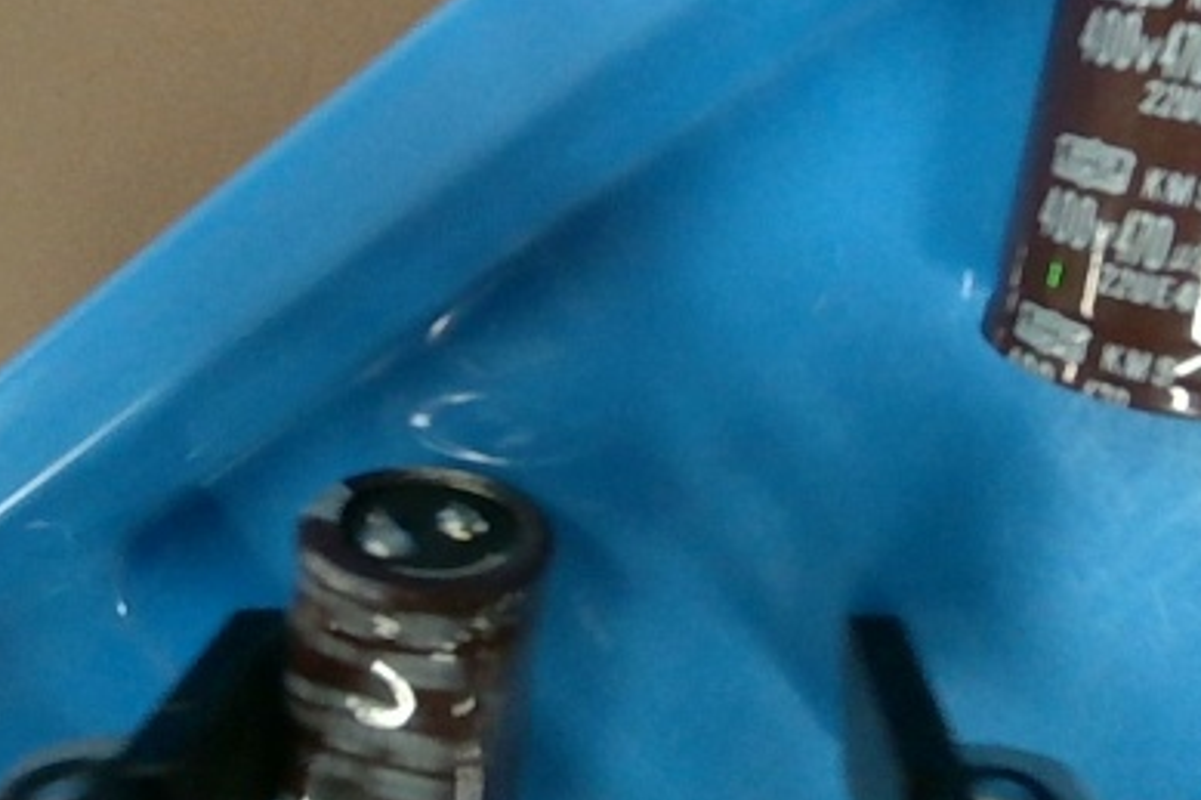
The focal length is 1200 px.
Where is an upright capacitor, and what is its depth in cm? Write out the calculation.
Location: (409, 733)
Opposite edges: (292, 713), (495, 736)
Size in the image = √((495 − 292)² + (736 − 713)²) = 204 px
Actual size ≈ 2.3 cm
Depth = focal length × actual size ÷ size in the image = 1200 × 2.3 ÷ 204 = 13.5 cm
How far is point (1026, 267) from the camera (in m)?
0.112
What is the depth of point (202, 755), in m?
0.126
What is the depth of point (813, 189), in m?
0.135
